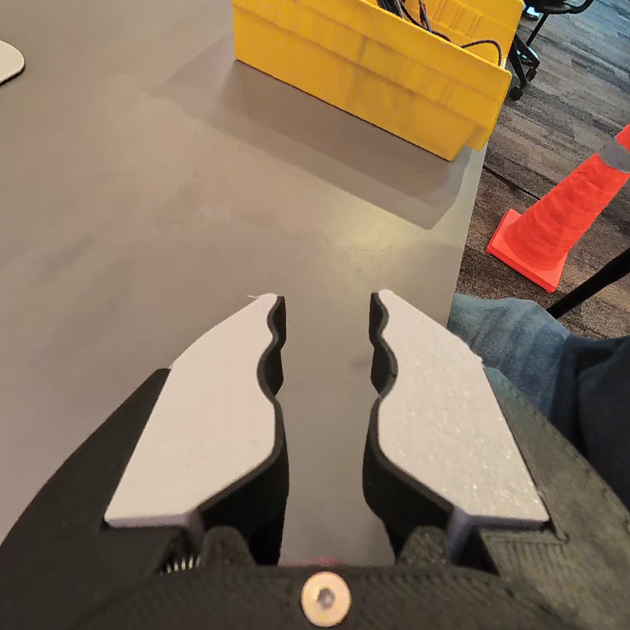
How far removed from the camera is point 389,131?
17.12 inches

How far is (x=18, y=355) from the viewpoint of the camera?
0.742 ft

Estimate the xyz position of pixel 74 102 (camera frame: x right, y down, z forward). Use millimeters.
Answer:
(-203, -179, 346)

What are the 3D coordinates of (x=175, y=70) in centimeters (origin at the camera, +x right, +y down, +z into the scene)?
(-13.8, -24.2, 40.3)

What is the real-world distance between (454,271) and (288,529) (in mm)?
250

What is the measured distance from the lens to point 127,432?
0.252 ft

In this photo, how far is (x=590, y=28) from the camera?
11.056 ft

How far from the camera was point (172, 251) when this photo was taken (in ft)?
0.94

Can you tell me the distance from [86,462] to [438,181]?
41.7 cm

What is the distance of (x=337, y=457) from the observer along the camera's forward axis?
0.23m

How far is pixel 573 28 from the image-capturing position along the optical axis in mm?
3245

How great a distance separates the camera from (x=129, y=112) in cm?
35.6

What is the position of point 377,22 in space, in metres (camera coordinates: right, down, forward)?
(0.056, -0.260, 0.356)

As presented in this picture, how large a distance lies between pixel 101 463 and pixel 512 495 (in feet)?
0.24

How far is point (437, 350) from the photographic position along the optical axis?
97 millimetres
